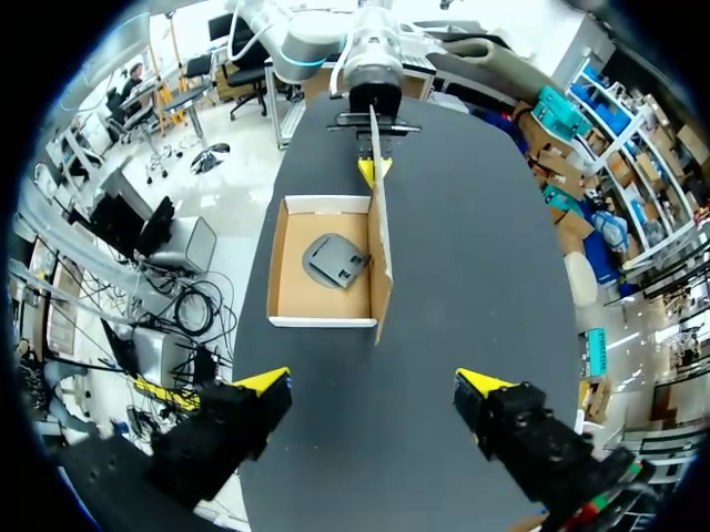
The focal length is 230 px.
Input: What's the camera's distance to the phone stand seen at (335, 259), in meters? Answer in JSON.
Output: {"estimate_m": 0.332}
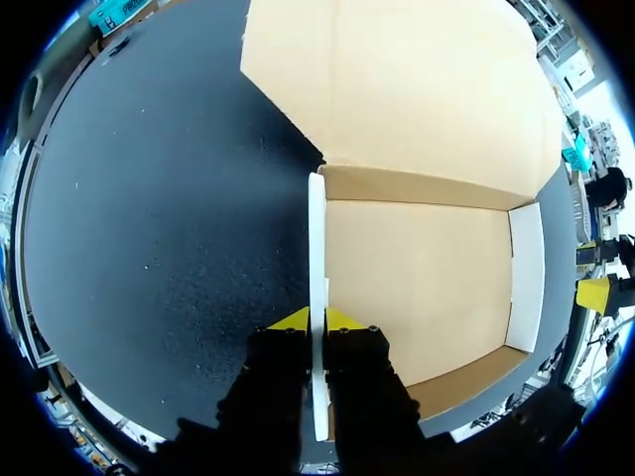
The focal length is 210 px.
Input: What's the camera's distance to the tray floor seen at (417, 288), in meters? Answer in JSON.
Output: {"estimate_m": 0.123}
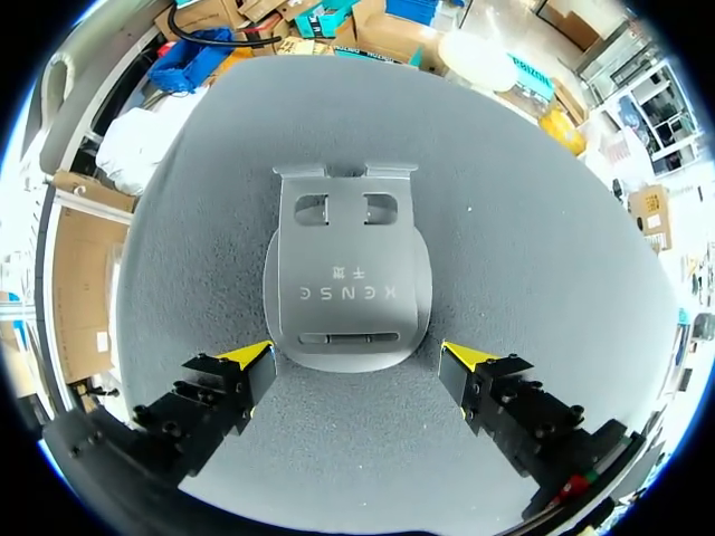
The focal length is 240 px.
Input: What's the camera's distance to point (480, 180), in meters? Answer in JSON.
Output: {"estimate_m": 0.120}
